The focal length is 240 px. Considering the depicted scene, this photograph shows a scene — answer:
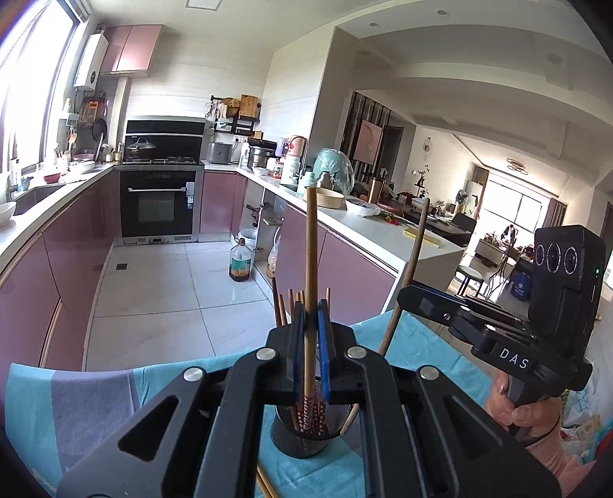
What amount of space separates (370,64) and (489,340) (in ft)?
9.848

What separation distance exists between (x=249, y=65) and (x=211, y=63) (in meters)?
0.455

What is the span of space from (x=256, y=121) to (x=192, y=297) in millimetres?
2040

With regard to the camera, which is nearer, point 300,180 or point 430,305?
point 430,305

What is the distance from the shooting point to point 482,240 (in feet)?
11.980

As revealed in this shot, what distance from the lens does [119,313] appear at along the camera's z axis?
3.550 feet

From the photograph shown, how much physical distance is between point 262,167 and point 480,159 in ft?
19.035

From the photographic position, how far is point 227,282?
1732 millimetres

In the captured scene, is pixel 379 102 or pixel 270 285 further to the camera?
pixel 379 102

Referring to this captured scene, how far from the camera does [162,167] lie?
1683 mm

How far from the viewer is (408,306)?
0.496ft

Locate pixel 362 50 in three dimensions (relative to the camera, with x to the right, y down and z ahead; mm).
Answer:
(555, -2026, 1755)

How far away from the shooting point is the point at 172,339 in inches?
42.76

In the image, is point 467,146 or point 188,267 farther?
point 467,146

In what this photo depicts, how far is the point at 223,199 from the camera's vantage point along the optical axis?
2.144 meters

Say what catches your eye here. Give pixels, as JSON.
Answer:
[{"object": "black mesh holder", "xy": [307, 437]}, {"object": "light wooden chopstick", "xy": [310, 245]}]

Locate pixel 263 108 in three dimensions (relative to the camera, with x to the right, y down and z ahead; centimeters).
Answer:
(-51.0, -156.5, 231.3)

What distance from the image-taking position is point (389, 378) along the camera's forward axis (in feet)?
0.204
